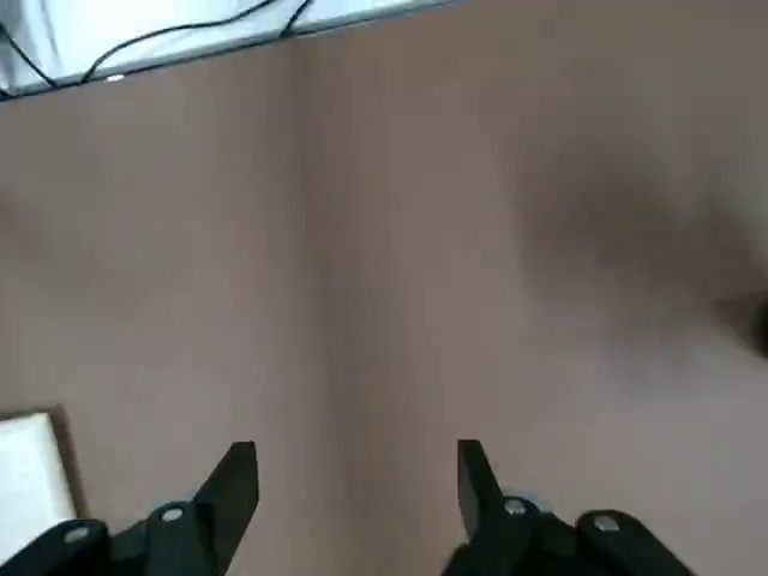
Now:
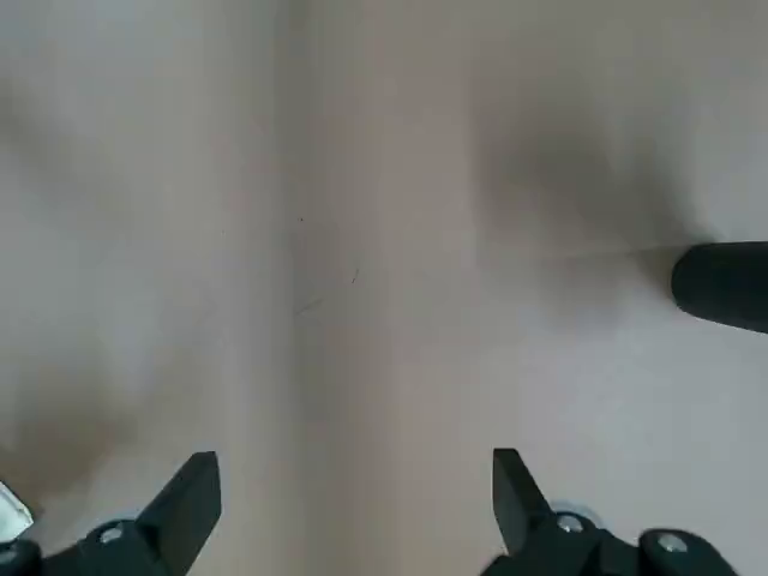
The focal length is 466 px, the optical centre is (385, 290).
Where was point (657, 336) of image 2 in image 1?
[740, 394]
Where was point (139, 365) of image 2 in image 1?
[171, 464]
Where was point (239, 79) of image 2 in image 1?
[243, 154]
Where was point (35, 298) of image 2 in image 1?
[58, 403]
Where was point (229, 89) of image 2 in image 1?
[234, 165]
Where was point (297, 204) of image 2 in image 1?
[319, 283]
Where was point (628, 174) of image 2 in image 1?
[691, 214]
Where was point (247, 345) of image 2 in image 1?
[281, 436]
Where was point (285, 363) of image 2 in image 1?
[323, 452]
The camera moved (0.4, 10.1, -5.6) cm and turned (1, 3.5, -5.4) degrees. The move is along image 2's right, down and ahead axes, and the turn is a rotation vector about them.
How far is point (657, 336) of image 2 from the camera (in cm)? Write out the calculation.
Match in image 1: (740, 394)
Lens distortion: small
Without the rotation = (740, 394) rotated by (-1, -3.5, 5.4) degrees = (687, 428)
Parallax in y = 428 - 336 = 92 px
Pixels from centre = 428 - 290 = 138 px
Depth = (focal length * move down - pixels from centre * move ahead) / parallax = (466 * 10.1 - 138 * (-5.6)) / 92 = (4706.6 - (-772.8)) / 92 = 5479.4 / 92 = 59.6 cm
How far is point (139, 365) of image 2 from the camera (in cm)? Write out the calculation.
Match in image 1: (171, 464)
Lens distortion: small
Without the rotation = (171, 464) rotated by (-1, -3.5, 5.4) degrees = (117, 456)
Parallax in y = 456 - 365 = 91 px
Pixels from centre = 456 - 290 = 166 px
Depth = (focal length * move down - pixels from centre * move ahead) / parallax = (466 * 10.1 - 166 * (-5.6)) / 91 = (4706.6 - (-929.6)) / 91 = 5636.2 / 91 = 61.9 cm
